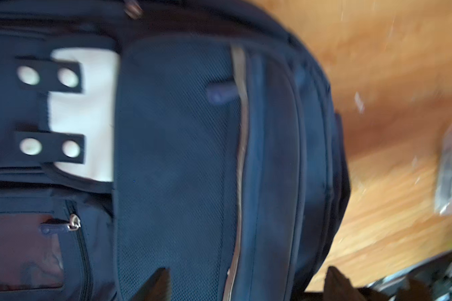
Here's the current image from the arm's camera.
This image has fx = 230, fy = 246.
Operator: If a grasp were aimed at the exact centre of this view, on which side of the bag at (132,140) would the gripper close, right or left?
Robot: right
Operator: Suppose the image is cut in two down the middle and only the left piece is saved. Is the part of the bag at (132,140) in the saved piece?
Robot: yes
